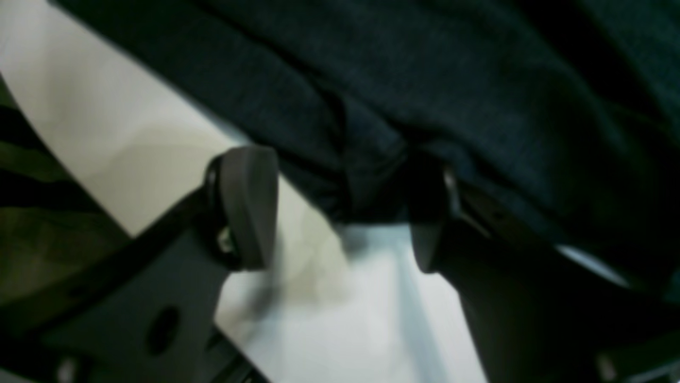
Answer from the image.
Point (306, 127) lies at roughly 13.4 cm from the camera.
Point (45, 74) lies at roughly 16.4 cm from the camera.
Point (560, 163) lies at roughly 12.6 cm from the camera.
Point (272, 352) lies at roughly 14.2 cm from the camera.
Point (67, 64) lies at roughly 16.4 cm from the camera.
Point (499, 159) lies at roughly 12.5 cm from the camera.
